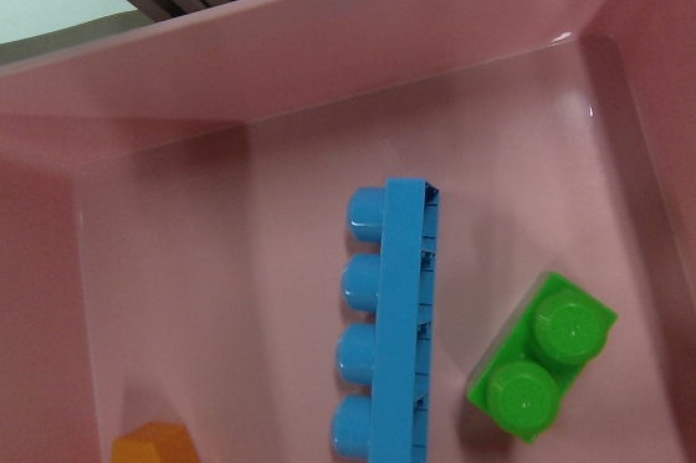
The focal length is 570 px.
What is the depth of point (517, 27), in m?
0.267
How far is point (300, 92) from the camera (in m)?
0.288
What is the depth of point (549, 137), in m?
0.286
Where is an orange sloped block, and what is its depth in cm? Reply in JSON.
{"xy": [158, 452], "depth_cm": 26.3}
